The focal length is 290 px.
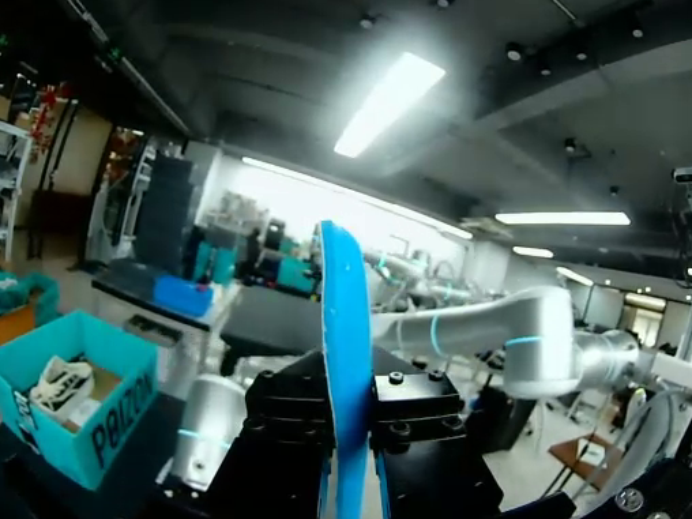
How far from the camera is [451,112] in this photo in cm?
252.2

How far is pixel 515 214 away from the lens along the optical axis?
3.743 metres

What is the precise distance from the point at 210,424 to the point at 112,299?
4.647ft

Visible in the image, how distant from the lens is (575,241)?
4278 millimetres

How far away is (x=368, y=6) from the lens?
5.077ft

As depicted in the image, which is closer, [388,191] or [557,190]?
[557,190]

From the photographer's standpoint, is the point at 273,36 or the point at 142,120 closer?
the point at 273,36

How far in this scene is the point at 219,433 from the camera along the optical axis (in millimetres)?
348

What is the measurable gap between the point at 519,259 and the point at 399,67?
17.036 ft

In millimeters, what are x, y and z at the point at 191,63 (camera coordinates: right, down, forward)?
(-2083, -2565, 2753)

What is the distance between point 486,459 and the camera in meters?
1.619

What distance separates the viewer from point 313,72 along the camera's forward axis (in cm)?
256.8

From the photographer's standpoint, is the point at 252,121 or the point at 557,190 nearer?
the point at 557,190

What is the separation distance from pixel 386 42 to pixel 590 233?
454.9 cm

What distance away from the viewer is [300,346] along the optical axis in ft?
4.673

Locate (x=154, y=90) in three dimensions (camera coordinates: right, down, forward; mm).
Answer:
(-2543, -2171, 2672)

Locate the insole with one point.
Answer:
(343, 361)

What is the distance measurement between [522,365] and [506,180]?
3.837m
